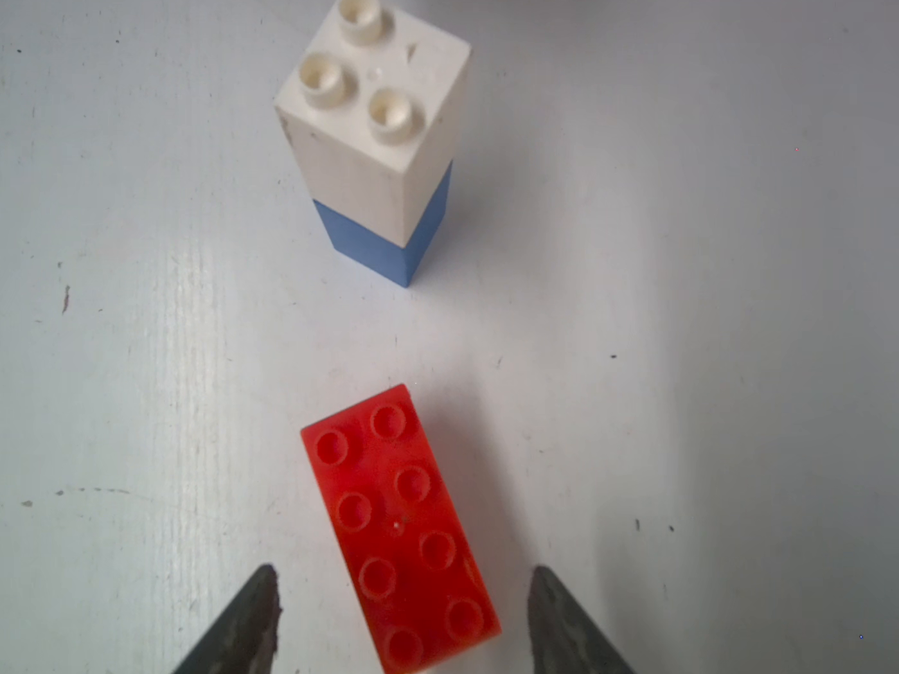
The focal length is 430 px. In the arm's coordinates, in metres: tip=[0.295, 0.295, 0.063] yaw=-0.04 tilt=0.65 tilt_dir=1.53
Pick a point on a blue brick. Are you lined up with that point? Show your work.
Blue brick: at (392, 259)
Going straight down, the gripper lands at: (394, 573)
Offset right in the image ≈ 0.000 m
Offset up in the image ≈ 0.083 m
Image right, in the arm's axes = (cos(yaw), sin(yaw)) = (cos(-0.04), sin(-0.04)) = (0.999, -0.040)
Image up, in the arm's axes = (-sin(yaw), cos(yaw)) = (0.040, 0.999)
Move = offset right × image right + offset up × image up = 0.000 × (0.999, -0.040) + 0.083 × (0.040, 0.999) = (0.003, 0.083) m
Target = tip + move = (0.295, 0.295) + (0.003, 0.083) = (0.298, 0.378) m
Distance to move = √(0.003² + 0.083²) = 0.083 m
Lined up (within 0.02 m)? 0.083 ≥ 0.02, so no
